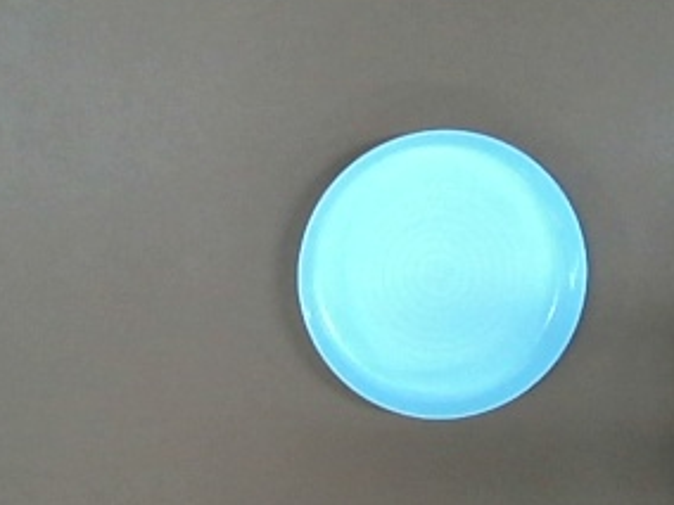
please estimate depth for the spot at (471, 390)
Report lengths in inches. Digits only. Answer: 23.8
Depth reading at the spot at (499, 456), in inches? Digits only. Answer: 24.3
So how far away from us is the spot at (613, 243) in this picture, in inches? Digits only. Answer: 24.1
Guess how far the spot at (357, 162) is from the lens. Report lengths in inches. Digits only. Answer: 23.0
Judging from the image, how far is the spot at (499, 456) from the spot at (357, 162), in inches? Digits only. Answer: 8.6
Camera-to-spot at (323, 468) range, in inches? Digits only. Answer: 24.0
Estimate the distance between the camera and the spot at (490, 188). Report lengths in inches. Digits only. Answer: 23.7
Estimate how far the spot at (490, 188) lies from the spot at (471, 390) in the physical scene. Report lengths in inches. Digits only. Answer: 5.2
